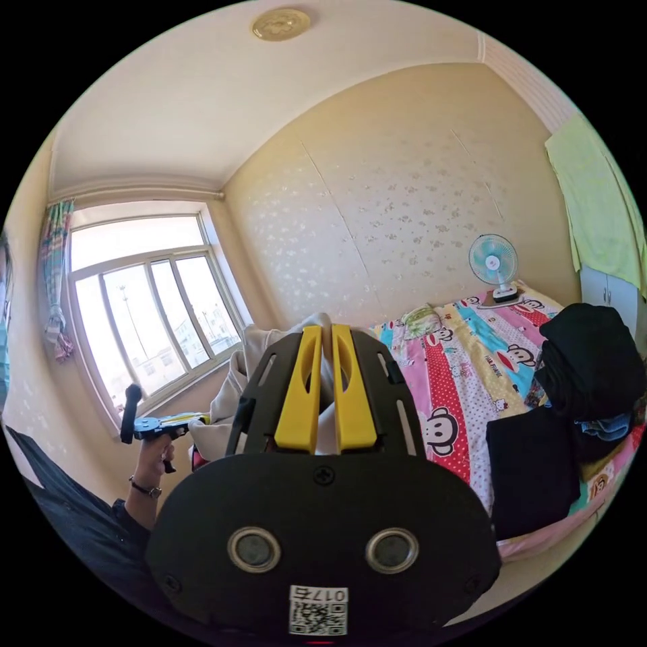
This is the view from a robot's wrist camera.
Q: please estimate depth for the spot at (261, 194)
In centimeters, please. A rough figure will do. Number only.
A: 205
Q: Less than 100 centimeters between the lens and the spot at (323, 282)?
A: no
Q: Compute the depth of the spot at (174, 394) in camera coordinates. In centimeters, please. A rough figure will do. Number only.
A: 145
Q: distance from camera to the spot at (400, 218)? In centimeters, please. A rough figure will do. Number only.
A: 158
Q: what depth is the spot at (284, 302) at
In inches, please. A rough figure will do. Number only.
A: 99
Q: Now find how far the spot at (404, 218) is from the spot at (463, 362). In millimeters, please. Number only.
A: 1449
